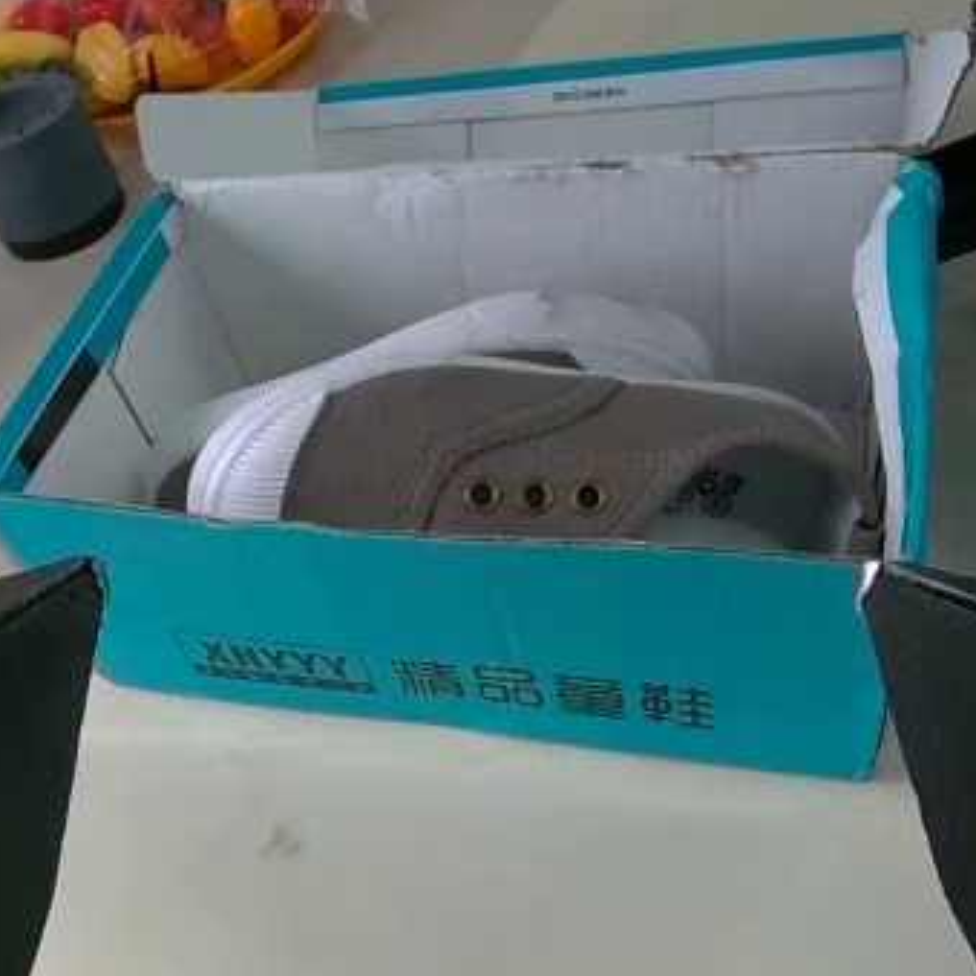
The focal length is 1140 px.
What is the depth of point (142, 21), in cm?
55.7
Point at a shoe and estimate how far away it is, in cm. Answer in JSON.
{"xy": [459, 447], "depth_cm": 27.6}
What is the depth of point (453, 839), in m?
0.291
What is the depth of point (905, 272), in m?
0.259
